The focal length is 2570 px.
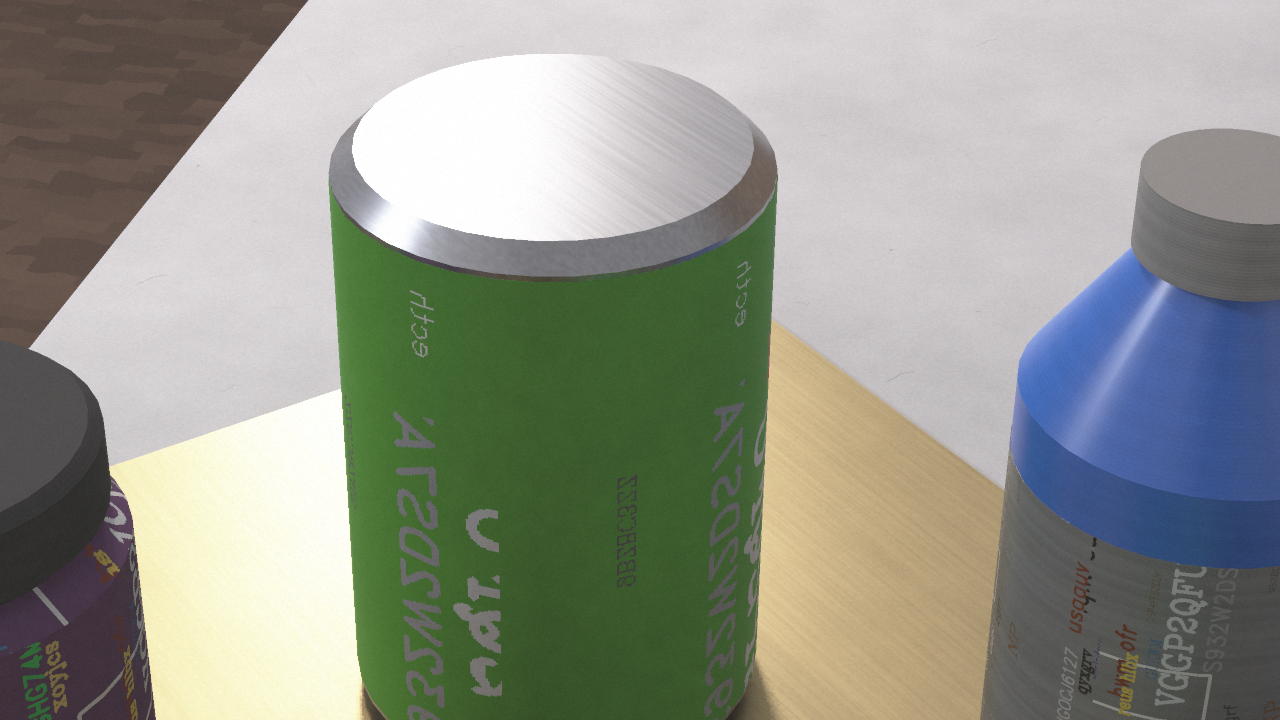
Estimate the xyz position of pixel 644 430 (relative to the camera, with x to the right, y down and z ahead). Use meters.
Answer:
(0.001, 0.011, 0.414)

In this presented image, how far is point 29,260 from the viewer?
2.06m

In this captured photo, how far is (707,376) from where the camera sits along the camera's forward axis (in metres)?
0.42

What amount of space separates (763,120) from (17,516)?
1.169ft

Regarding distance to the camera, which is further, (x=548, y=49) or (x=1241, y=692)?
(x=548, y=49)

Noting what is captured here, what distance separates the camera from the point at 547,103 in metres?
0.43

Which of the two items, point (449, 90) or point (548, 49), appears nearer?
point (449, 90)

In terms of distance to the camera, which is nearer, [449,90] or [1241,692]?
[1241,692]

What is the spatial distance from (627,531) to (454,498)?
2.9cm

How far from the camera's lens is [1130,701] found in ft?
1.32

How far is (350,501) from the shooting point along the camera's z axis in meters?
0.45

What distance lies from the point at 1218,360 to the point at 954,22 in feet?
1.19

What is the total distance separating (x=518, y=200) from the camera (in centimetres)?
40.6

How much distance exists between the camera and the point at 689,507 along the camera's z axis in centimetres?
42.7

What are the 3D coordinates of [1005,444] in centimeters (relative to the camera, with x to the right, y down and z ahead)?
(7.8, 1.8, 55.0)

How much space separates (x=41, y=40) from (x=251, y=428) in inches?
76.43

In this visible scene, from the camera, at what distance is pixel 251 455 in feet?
1.77

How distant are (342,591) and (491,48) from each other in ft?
0.81

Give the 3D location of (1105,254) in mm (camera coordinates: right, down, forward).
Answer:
(112, -25, 619)

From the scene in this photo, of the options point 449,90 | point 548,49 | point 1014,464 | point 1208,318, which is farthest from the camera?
point 548,49

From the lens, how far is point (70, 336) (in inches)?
22.92

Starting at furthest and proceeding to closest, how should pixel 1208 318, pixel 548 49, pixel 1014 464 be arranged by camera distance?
pixel 548 49 → pixel 1014 464 → pixel 1208 318

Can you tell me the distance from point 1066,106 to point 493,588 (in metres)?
0.31
